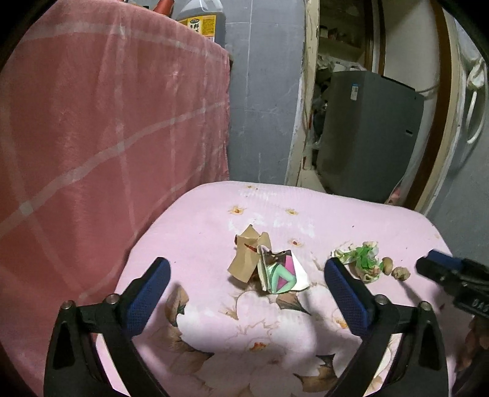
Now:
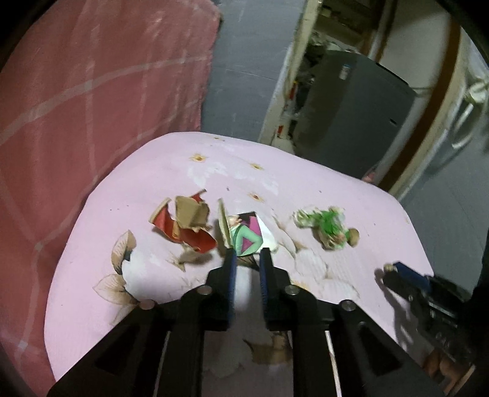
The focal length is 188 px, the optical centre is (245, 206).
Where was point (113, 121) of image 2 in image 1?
[148, 178]
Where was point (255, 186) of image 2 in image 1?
[292, 231]
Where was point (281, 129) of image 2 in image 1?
[305, 160]
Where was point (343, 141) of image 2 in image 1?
[366, 163]
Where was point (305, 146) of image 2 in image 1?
[330, 173]
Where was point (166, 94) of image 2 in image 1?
[194, 145]
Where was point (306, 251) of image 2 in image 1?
hidden
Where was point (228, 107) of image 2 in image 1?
[252, 148]
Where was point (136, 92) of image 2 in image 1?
[166, 147]
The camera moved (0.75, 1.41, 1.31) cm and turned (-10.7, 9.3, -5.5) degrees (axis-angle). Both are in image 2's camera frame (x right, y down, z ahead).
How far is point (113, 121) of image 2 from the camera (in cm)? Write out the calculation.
Match in image 1: (148, 178)
Lens distortion: too large to triangulate
Depth by eye ≈ 14.8 cm
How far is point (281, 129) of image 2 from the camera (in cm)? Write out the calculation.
Match in image 1: (305, 160)
Lens distortion: too large to triangulate
Depth by eye ≈ 142.7 cm
